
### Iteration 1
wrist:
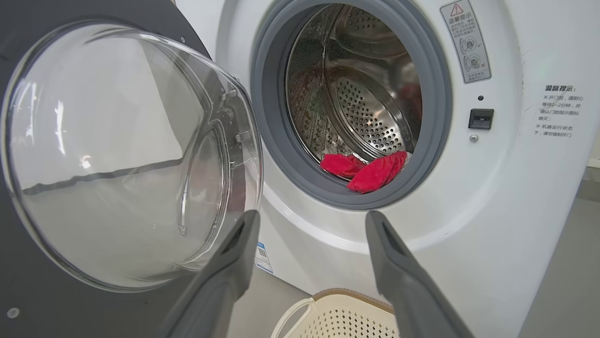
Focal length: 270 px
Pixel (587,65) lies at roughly 20 centimetres from the camera.

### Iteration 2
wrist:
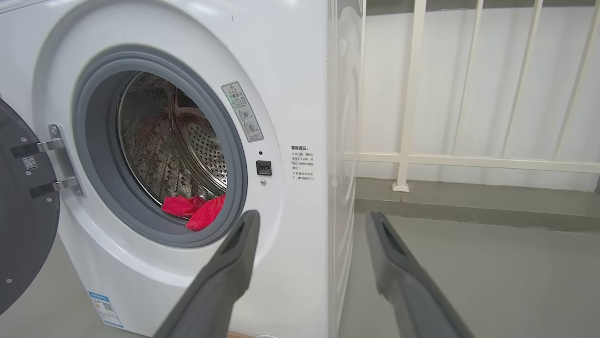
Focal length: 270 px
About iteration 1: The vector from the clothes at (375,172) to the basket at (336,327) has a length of 30 centimetres.

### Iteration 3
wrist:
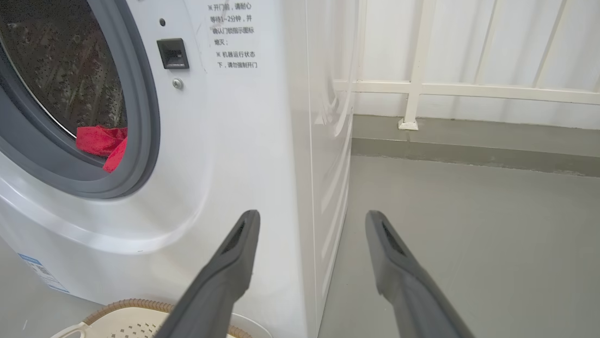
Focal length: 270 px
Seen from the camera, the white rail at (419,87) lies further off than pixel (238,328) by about 53 centimetres.

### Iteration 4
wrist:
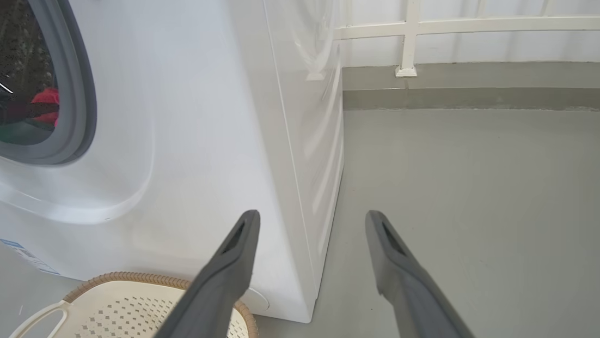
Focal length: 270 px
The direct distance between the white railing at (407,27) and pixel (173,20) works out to 81 centimetres.
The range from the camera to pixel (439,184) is 57 centimetres.
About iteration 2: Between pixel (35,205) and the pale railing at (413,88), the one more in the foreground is pixel (35,205).
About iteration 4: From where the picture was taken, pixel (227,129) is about 18 centimetres away.
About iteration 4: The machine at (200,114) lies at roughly 17 centimetres from the camera.
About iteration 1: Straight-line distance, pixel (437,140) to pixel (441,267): 18 centimetres.
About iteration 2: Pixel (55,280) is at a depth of 82 centimetres.
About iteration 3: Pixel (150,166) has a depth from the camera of 27 centimetres.
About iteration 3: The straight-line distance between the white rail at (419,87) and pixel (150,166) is 83 centimetres.
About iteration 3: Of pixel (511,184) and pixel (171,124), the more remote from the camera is pixel (511,184).
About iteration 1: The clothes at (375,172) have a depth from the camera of 44 centimetres.
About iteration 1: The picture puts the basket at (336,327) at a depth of 50 centimetres.
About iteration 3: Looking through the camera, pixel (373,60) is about 88 centimetres away.
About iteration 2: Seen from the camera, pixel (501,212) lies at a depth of 95 centimetres.
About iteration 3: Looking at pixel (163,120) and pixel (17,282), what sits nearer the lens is pixel (163,120).
